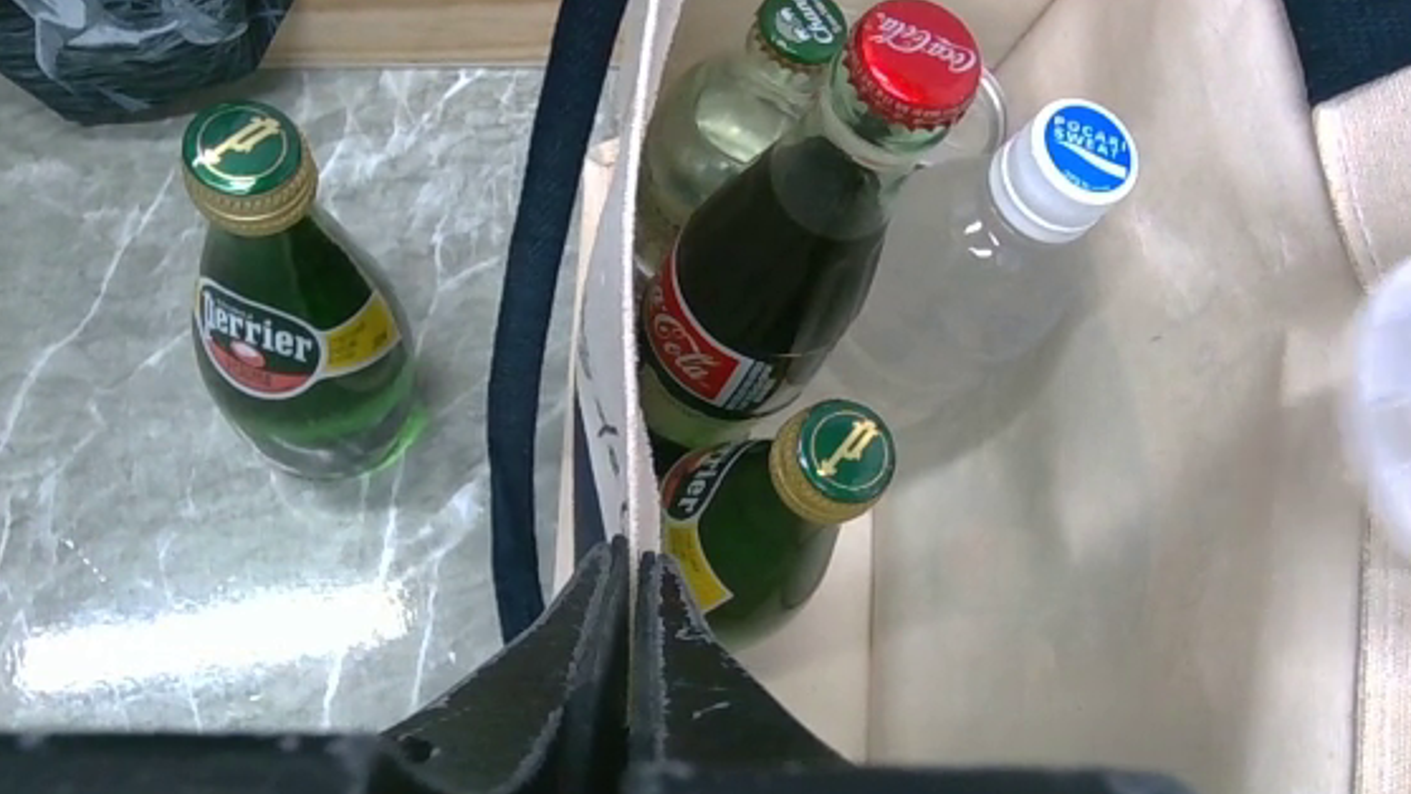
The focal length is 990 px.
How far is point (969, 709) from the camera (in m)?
0.350
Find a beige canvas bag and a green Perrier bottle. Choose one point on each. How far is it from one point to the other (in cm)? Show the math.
Beige canvas bag: at (1149, 580), depth ≈ 27.7 cm
Green Perrier bottle: at (302, 345), depth ≈ 27.4 cm
Difference in the image plane ≈ 24.6 cm
Depth difference = 27.7 − 27.4 = 0.3 cm
Distance = √(difference in the image plane² + depth difference²) = √(24.6² + 0.3²) = 24.6 cm
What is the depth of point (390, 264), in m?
0.416
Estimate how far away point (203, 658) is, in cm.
35.8
